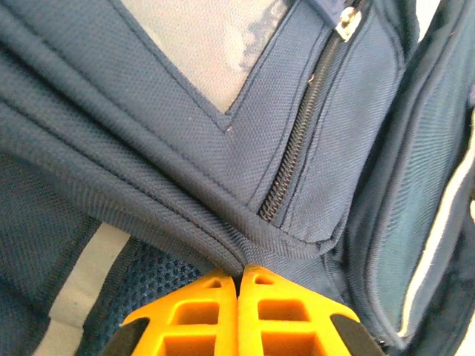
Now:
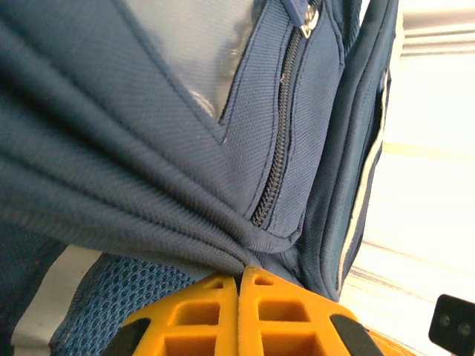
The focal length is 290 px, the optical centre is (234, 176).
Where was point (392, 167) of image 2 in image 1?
out of view
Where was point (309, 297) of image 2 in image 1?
on the gripper
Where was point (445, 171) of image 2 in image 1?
out of view
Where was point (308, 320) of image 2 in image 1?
on the gripper
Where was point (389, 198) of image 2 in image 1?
out of view
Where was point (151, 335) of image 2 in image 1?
on the gripper
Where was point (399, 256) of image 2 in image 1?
out of view
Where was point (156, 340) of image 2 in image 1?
on the gripper
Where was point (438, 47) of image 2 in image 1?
out of view
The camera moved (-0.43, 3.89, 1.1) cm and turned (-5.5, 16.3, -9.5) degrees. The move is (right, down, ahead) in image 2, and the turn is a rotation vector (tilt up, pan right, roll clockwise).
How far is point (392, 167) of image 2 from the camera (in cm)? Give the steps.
Same point in image 1: out of view, so can't triangulate
Depth by eye ~ 65.5 cm
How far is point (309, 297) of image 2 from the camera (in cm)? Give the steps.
Same point in image 1: it moves with the camera, so can't triangulate
Depth by eye ~ 7.1 cm
